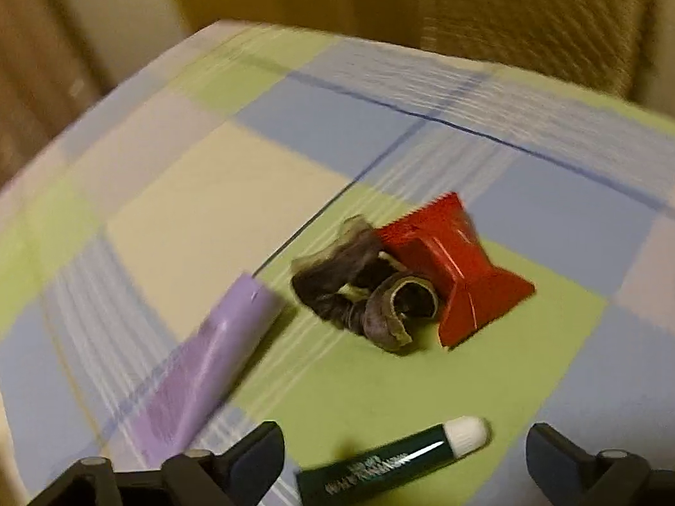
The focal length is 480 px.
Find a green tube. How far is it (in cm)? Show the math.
Location: (394, 467)
Edges: (386, 443), (401, 486)
Span in the image = √((401 − 386)² + (486 − 443)²) = 46 px
Actual span ≈ 1.8 cm
Distance = focal length × actual span ÷ span in the image = 480 × 1.8 ÷ 46 = 18.8 cm
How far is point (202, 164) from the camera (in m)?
0.340
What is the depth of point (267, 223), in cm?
28.6
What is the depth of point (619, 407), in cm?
18.6
